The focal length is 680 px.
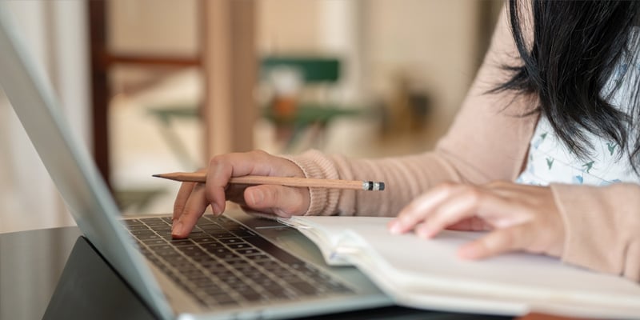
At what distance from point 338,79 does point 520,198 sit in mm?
3872

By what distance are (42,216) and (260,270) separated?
1262 millimetres

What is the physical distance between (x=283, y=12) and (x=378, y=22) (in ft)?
2.28

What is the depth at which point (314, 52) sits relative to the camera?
5.02 meters

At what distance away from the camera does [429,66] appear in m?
5.04

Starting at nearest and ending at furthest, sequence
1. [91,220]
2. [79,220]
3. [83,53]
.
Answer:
[91,220] < [79,220] < [83,53]

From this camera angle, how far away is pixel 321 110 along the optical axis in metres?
3.15

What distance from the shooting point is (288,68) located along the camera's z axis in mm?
4180

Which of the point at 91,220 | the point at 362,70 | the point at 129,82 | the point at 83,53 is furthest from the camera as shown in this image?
the point at 362,70

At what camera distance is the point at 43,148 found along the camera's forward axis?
20.1 inches

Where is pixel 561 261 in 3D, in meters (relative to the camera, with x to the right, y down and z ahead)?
(0.17, 0.07, 0.48)

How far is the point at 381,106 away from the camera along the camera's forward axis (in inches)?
199

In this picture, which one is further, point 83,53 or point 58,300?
point 83,53

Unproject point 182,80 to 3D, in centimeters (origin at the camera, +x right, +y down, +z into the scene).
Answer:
(-43, -25, 211)

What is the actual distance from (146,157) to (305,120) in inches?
32.9

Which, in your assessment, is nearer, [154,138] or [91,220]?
[91,220]

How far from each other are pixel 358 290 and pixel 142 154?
6.68 ft

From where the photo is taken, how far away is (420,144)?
4961 millimetres

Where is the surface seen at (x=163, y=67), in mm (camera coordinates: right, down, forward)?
(-481, -284, 2092)

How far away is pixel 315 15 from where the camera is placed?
4965 millimetres

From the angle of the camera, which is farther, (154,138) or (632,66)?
(154,138)

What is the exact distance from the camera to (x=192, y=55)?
2.04m

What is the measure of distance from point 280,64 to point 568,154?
364 cm
